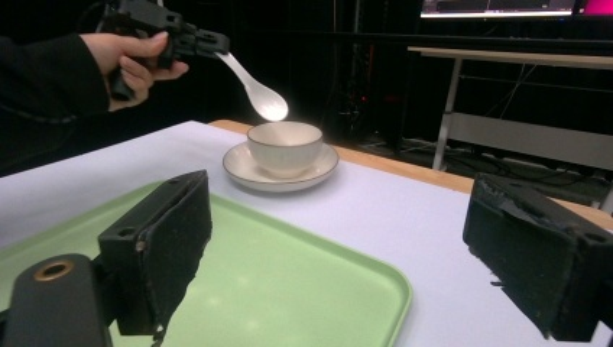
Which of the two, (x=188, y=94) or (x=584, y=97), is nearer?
(x=188, y=94)

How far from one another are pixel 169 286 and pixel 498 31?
2279 mm

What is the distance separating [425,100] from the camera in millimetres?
2173

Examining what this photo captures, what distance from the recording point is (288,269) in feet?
1.042

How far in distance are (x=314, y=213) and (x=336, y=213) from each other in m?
0.028

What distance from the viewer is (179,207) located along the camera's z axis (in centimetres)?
7.9

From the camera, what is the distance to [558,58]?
0.991 metres

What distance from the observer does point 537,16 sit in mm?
1713

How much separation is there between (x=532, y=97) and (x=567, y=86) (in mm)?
153

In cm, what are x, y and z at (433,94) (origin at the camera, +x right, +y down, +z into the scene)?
(86.7, -53.6, 213.9)

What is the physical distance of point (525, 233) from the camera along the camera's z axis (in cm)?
7.2

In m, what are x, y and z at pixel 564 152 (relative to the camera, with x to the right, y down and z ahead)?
(1.252, -0.100, 1.509)

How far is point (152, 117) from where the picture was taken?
49.09 inches

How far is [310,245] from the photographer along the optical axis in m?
0.350

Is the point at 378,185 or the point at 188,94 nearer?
the point at 378,185

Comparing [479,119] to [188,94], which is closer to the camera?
[188,94]

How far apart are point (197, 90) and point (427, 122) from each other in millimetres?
1573

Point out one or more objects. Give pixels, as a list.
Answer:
- white spoon (250, 86)
